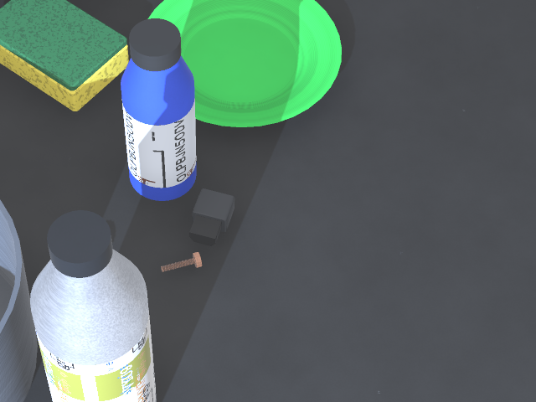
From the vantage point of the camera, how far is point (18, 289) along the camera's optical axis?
0.680 metres

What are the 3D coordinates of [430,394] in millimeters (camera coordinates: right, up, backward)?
(97, -116, -758)

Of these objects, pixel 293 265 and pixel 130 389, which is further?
pixel 293 265

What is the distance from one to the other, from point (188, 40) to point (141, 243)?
17.3cm

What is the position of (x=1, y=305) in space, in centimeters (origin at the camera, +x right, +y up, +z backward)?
(-16.4, -6.4, -77.8)

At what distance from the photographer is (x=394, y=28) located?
36.52 inches

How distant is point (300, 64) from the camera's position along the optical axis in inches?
35.31

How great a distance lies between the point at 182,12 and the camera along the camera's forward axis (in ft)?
2.996

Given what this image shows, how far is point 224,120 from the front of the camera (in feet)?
2.799

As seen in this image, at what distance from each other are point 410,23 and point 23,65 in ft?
0.929

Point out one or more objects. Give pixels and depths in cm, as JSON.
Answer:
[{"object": "plate", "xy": [255, 57], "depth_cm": 90.1}]

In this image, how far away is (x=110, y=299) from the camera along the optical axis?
61.6 centimetres

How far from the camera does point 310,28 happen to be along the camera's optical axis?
2.980 feet

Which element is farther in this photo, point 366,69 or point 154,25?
point 366,69

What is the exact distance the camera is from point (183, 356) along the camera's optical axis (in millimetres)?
767

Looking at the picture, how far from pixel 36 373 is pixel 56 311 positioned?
0.152m

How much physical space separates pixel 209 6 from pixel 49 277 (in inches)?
14.14

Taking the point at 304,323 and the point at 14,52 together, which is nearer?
the point at 304,323
